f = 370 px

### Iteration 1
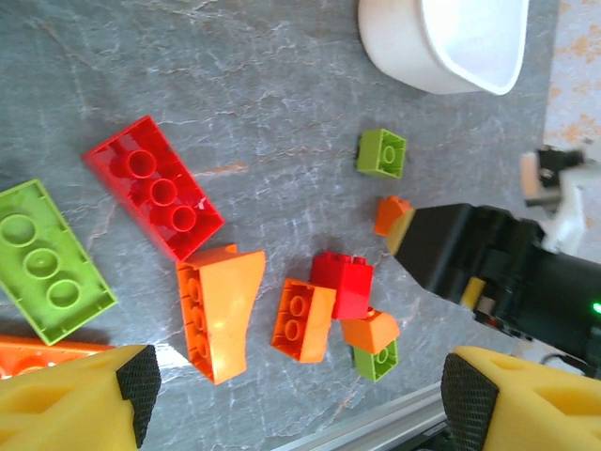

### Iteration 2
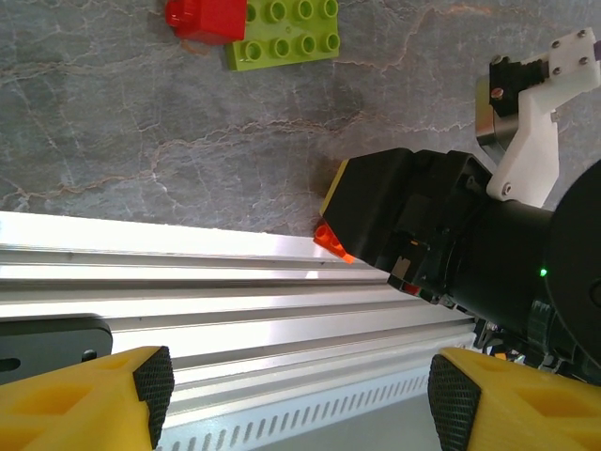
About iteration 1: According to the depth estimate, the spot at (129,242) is 185 millimetres from the camera.
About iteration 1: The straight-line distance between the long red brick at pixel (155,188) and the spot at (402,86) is 241 millimetres.
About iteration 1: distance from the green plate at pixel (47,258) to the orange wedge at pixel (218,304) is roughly 77 millimetres
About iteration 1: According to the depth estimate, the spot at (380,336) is 277 millimetres from the camera.
